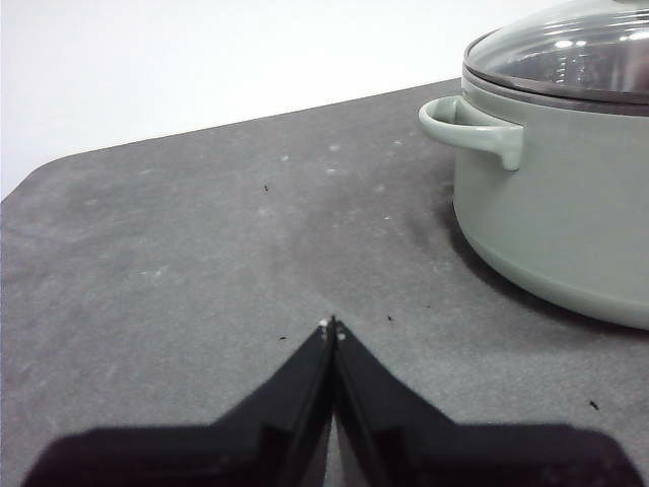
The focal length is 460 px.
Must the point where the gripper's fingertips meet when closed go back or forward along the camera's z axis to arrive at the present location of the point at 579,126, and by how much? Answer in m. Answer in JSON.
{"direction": "forward", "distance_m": 0.082}

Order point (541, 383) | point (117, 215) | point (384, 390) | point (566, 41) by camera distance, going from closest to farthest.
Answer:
1. point (384, 390)
2. point (541, 383)
3. point (566, 41)
4. point (117, 215)

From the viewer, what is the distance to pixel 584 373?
0.250 m

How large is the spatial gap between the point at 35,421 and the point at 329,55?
630 mm

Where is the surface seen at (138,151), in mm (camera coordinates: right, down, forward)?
(-288, -138, 688)

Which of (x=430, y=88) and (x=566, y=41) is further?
(x=430, y=88)

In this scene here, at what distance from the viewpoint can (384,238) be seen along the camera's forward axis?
0.394 m

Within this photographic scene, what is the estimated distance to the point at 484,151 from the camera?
250 mm

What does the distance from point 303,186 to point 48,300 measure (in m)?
0.264

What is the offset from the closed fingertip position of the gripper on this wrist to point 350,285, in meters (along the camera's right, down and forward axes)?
(0.014, 0.004, 0.213)

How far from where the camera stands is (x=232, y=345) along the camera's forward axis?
30.9 cm

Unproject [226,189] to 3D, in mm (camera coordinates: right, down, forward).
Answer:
(-121, -63, 529)

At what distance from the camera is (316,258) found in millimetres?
383

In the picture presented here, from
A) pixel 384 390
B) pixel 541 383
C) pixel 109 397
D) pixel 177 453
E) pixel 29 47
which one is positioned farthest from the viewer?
pixel 29 47

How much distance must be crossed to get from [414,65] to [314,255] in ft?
1.670

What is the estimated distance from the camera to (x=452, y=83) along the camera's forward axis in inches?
29.85

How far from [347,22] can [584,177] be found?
1.912ft

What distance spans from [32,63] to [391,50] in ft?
1.743

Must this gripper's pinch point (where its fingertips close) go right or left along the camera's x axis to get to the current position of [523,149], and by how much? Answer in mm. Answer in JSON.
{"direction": "right", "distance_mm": 101}

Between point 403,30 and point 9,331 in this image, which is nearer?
point 9,331

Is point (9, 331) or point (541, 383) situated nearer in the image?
point (541, 383)

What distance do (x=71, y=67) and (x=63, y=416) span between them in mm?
569

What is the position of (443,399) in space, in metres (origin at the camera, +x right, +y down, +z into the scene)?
(0.060, 0.084, 0.249)

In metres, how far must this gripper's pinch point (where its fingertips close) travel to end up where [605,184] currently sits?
0.165

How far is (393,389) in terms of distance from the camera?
3.59 inches

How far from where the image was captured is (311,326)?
0.314m

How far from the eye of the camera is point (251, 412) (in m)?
0.082
